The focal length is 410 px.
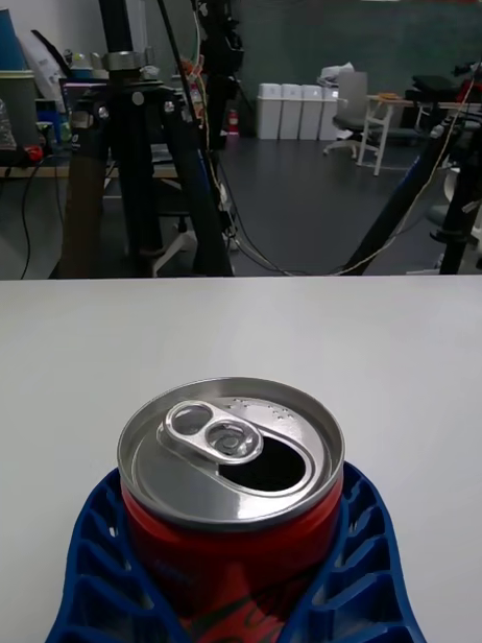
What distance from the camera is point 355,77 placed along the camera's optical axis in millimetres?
4955

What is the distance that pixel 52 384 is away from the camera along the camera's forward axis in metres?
0.261

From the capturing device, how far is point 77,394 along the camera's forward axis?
0.255m

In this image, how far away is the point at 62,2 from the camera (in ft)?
7.346

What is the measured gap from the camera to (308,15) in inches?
230.17

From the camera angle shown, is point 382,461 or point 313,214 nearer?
point 382,461

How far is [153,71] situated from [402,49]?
7070mm

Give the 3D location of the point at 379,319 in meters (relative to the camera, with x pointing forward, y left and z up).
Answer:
(0.349, -0.118, 0.001)

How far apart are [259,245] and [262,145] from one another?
12.589 ft

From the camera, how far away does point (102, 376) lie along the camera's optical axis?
0.271 metres

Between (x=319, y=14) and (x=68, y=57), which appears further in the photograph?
(x=319, y=14)

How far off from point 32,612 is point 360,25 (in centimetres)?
746.3

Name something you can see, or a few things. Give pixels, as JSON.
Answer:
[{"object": "can", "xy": [231, 483]}]

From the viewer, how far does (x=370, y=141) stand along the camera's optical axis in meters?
5.397

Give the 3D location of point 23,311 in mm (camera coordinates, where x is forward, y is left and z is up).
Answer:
(336, 180, 8)

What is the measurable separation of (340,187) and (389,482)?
13.803ft

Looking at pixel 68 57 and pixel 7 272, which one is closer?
pixel 7 272

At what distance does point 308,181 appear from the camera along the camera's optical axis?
424.3cm
